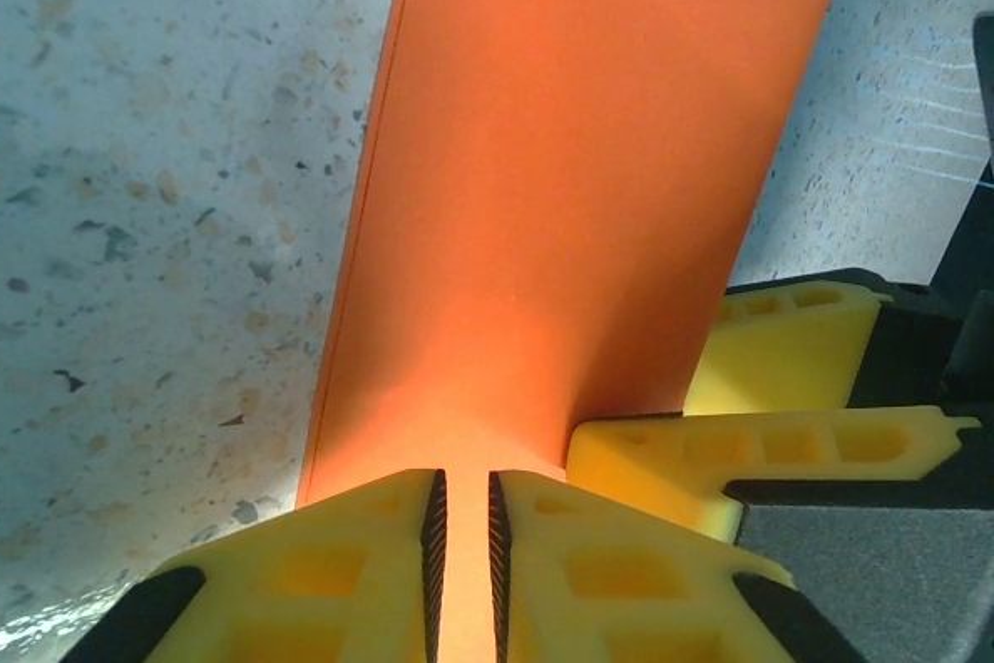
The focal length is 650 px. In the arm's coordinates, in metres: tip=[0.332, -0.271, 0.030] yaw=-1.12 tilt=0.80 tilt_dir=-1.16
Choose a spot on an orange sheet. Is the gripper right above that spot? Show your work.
Orange sheet: pixel (589, 76)
Going straight down, the gripper lands at: (388, 437)
Error right in the image ~ 0.041 m
Error up in the image ~ 0.051 m
Image right, in the arm's axes = (cos(yaw), sin(yaw)) = (cos(-1.12), sin(-1.12)) = (0.436, -0.900)
Image up, in the arm's axes = (-sin(yaw), cos(yaw)) = (0.900, 0.436)
Move = error right * image right + error up * image up = 0.041 * (0.436, -0.900) + 0.051 * (0.900, 0.436) = (0.064, -0.015) m
New position = tip + move = (0.332, -0.271) + (0.064, -0.015) = (0.396, -0.286) m
Distance to move = sqrt(0.064**2 + (-0.015)**2) = 0.066 m
Lined up (within 0.02 m)? 0.066 >= 0.02, so no
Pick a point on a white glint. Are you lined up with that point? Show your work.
White glint: pixel (69, 616)
Going straight down, the gripper lands at: (388, 437)
Error right in the image ~ -0.046 m
Error up in the image ~ 0.001 m
Image right, in the arm's axes = (cos(yaw), sin(yaw)) = (cos(-1.12), sin(-1.12)) = (0.436, -0.900)
Image up, in the arm's axes = (-sin(yaw), cos(yaw)) = (0.900, 0.436)
Move = error right * image right + error up * image up = -0.046 * (0.436, -0.900) + 0.001 * (0.900, 0.436) = (-0.019, 0.042) m
New position = tip + move = (0.332, -0.271) + (-0.019, 0.042) = (0.313, -0.229) m
Distance to move = sqrt((-0.019)**2 + 0.042**2) = 0.046 m
Lined up (within 0.02 m)? 0.046 >= 0.02, so no
